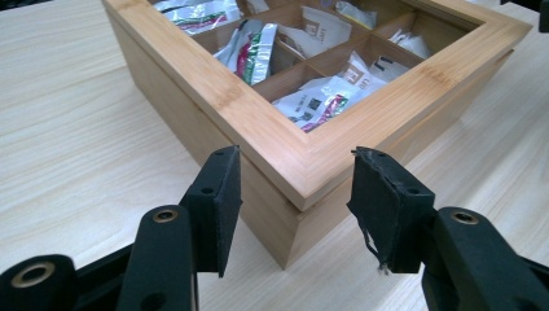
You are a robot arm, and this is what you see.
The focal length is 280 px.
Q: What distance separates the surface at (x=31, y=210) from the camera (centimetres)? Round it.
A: That's 19 cm.
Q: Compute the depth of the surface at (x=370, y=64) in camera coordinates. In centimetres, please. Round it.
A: The camera is 22 cm from the surface at (x=370, y=64).
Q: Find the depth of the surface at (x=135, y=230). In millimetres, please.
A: 189 mm or so.
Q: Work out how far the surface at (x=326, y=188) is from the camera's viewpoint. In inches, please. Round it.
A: The camera is 4 in from the surface at (x=326, y=188).
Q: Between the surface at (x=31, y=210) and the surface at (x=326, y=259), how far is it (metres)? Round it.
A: Looks like 0.20 m.
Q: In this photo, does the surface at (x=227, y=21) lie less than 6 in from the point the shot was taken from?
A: No.
